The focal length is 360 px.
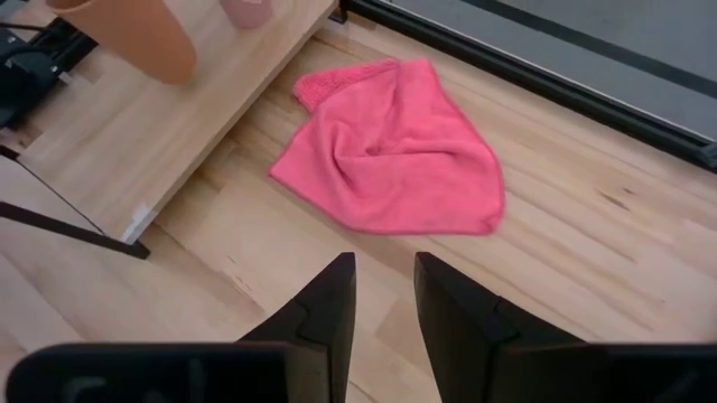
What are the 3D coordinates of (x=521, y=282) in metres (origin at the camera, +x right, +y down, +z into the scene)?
(0.168, 0.079, 0.367)

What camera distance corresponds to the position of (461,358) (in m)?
0.07

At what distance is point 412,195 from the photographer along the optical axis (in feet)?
1.31

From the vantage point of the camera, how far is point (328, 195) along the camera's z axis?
0.41 meters

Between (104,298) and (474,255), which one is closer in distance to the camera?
(474,255)

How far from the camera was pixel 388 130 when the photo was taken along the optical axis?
1.411ft

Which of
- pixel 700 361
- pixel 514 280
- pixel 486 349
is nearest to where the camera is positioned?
pixel 700 361

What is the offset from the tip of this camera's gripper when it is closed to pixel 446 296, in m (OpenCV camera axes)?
(0.009, 0.001, -0.031)

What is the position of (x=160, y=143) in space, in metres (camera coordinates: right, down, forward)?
(-0.226, -0.071, 0.418)

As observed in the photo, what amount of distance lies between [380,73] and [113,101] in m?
0.34

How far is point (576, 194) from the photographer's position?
393 mm

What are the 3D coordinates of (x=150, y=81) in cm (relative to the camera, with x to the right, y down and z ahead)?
(-25.9, -15.6, 45.5)

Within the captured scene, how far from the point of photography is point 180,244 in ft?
1.38

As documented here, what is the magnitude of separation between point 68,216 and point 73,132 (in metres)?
0.10

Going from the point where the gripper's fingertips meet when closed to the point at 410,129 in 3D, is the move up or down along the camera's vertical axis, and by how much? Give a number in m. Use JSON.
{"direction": "up", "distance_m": 0.109}

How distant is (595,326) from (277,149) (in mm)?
391

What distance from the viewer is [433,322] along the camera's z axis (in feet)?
0.29

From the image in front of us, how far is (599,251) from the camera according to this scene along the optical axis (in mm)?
369

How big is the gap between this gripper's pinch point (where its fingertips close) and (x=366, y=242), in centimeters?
29.0

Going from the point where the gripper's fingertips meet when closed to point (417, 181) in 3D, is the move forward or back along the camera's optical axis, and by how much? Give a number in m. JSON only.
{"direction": "forward", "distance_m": 0.293}

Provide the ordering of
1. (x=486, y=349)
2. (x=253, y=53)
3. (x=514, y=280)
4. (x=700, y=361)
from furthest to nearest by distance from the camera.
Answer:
1. (x=253, y=53)
2. (x=514, y=280)
3. (x=486, y=349)
4. (x=700, y=361)

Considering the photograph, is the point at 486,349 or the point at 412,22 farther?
the point at 412,22

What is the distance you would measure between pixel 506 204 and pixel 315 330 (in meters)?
0.38

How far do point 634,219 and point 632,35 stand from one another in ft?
4.58

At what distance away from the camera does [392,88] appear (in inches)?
17.65

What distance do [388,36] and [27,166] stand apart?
1.567 ft

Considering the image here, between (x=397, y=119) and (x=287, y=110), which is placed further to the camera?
(x=287, y=110)
